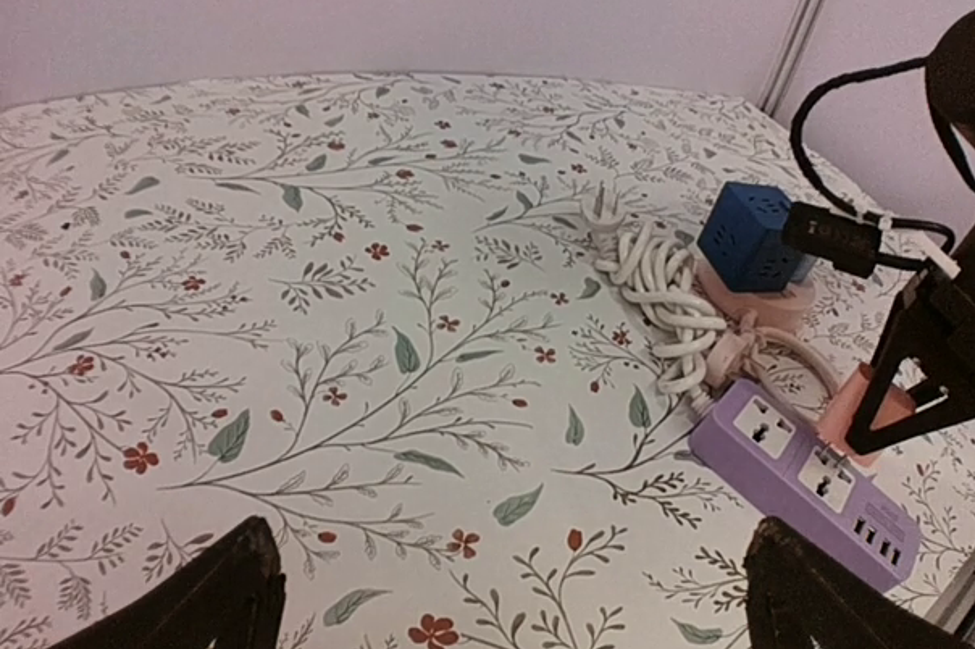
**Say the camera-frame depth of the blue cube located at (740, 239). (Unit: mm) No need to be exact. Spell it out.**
three hundred sixty-two millimetres

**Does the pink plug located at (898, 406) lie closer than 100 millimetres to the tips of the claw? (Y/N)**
N

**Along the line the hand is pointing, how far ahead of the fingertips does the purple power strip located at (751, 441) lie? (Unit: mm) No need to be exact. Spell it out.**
one hundred fifty millimetres

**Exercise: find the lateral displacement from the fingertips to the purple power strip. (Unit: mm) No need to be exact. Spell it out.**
one hundred thirty-one millimetres to the right

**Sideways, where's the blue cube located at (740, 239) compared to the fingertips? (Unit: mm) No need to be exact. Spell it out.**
one hundred fifty-eight millimetres to the right

